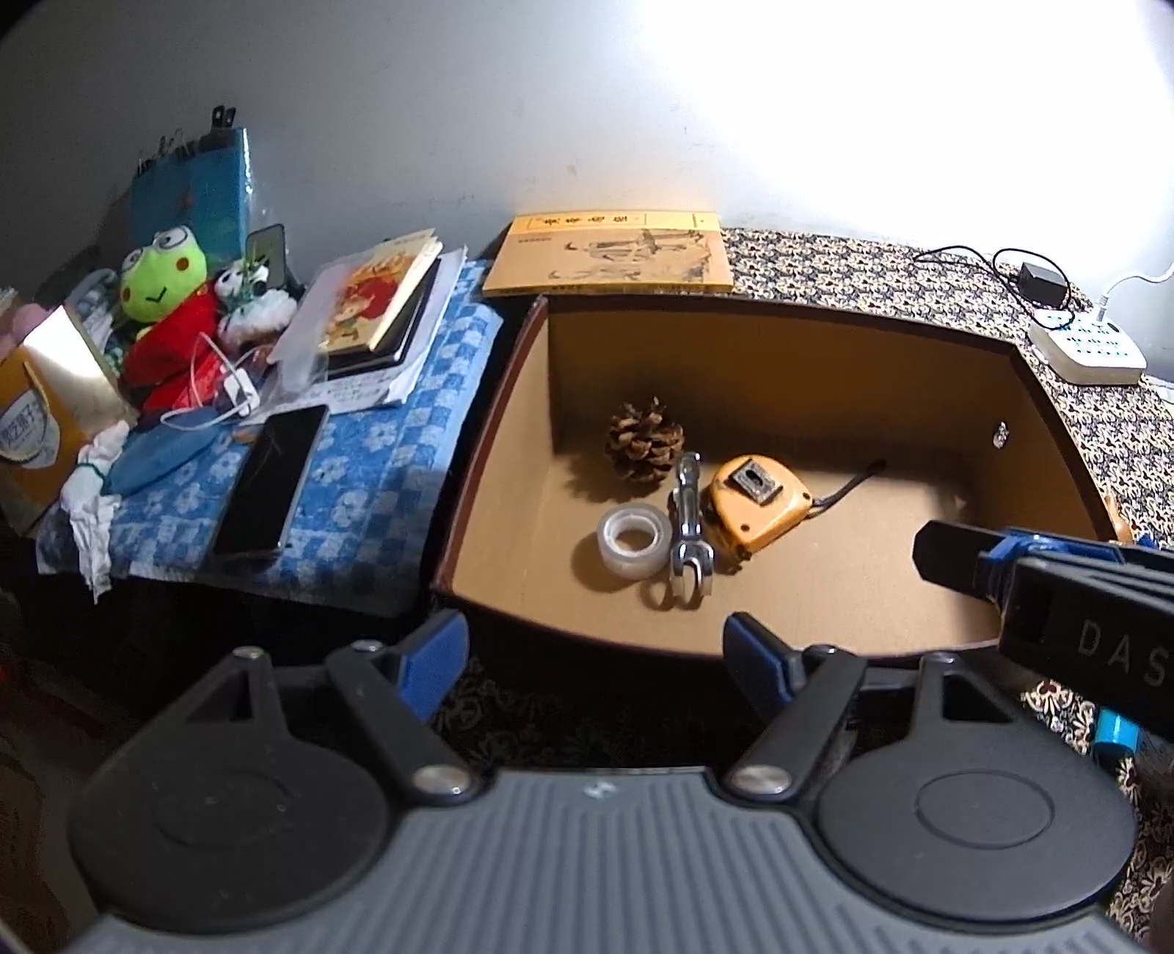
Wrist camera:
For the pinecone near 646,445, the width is 4.6cm.
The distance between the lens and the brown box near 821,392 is 32.9cm.
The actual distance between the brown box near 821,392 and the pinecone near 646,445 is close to 12.1cm.
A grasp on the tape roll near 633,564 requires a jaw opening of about 4.0cm.
